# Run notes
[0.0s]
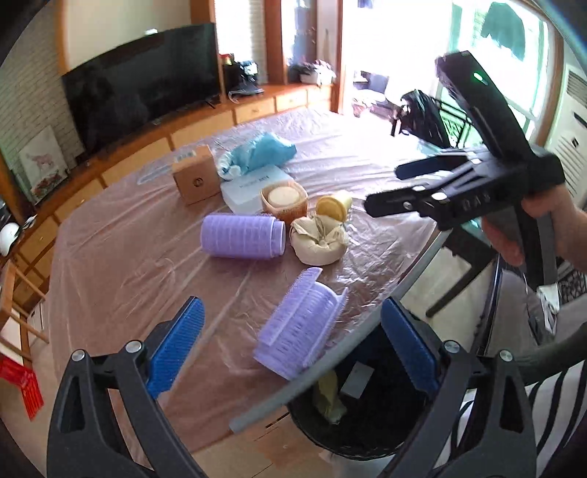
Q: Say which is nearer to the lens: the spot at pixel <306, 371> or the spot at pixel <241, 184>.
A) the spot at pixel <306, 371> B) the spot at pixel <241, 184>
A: A)
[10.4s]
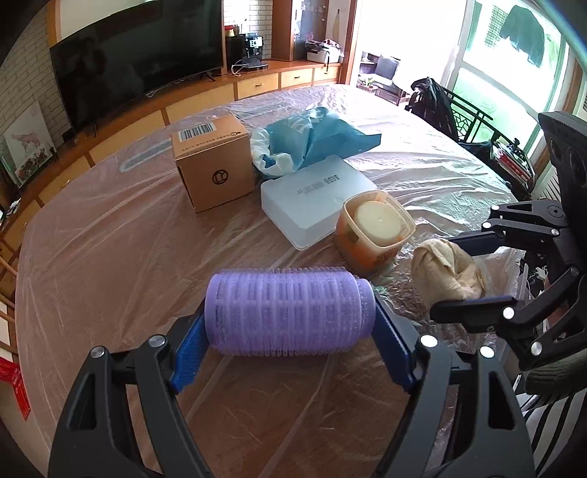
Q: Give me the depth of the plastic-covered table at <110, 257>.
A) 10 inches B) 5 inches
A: B)
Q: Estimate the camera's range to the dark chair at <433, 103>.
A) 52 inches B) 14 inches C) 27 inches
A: A)
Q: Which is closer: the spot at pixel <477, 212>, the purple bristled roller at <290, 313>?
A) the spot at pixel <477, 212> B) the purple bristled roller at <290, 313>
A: B)
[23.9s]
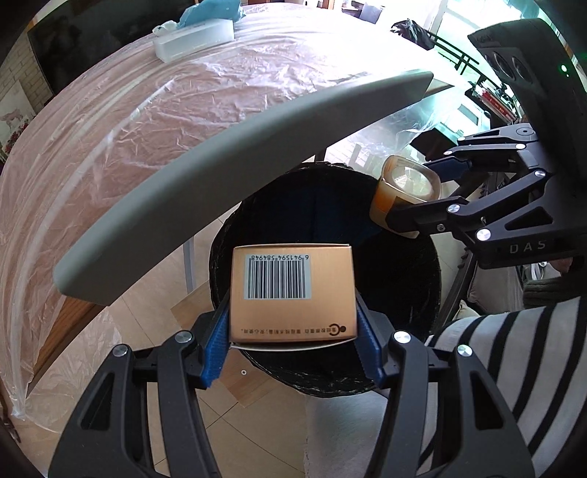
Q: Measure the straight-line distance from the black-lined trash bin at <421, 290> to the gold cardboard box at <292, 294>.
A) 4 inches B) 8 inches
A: B)
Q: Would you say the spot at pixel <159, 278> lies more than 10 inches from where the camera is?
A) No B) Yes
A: B)
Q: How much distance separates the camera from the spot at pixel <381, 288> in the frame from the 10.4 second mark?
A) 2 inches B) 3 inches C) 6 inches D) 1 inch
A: C)
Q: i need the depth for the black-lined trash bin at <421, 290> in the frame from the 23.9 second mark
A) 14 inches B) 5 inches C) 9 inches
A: C)
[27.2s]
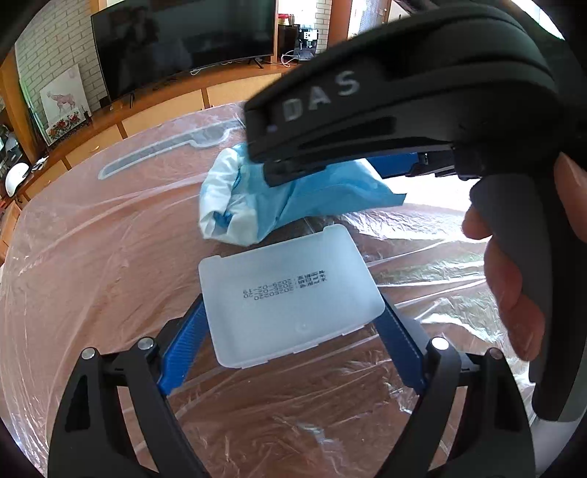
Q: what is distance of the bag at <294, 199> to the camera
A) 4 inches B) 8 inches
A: A)
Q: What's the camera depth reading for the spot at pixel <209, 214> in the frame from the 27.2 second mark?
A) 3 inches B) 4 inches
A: B)
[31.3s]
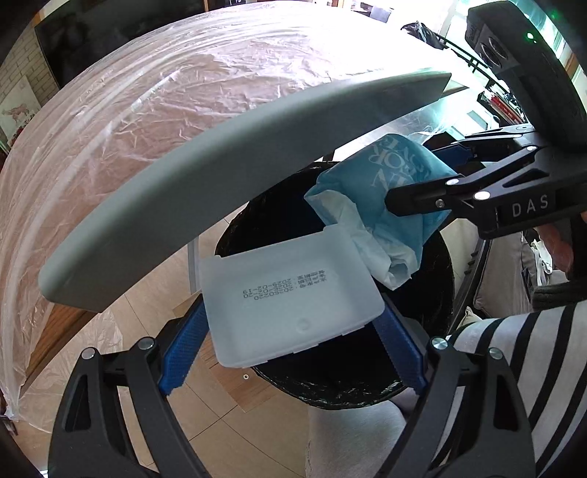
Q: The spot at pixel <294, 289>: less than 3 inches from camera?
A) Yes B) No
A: B)
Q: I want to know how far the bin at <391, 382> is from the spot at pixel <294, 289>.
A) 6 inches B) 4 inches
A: A)
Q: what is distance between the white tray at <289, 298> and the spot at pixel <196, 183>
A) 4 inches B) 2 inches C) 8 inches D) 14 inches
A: B)
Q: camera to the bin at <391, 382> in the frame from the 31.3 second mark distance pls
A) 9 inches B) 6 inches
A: B)
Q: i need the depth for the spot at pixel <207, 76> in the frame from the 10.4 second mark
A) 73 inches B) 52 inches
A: B)
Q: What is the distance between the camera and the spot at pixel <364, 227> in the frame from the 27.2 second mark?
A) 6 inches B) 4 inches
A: A)
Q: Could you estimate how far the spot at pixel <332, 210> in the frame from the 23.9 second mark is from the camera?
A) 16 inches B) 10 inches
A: B)
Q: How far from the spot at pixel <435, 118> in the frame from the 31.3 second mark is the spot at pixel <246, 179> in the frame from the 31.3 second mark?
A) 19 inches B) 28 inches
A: A)
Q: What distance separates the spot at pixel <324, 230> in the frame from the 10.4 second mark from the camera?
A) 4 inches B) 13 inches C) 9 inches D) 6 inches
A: D)
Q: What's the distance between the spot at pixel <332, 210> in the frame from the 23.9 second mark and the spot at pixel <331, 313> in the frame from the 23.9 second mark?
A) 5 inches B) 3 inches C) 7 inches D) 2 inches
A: C)
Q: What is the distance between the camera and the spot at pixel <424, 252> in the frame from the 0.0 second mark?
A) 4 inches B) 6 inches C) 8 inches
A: C)
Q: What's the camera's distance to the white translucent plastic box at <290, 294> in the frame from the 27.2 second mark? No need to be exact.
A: 4 inches
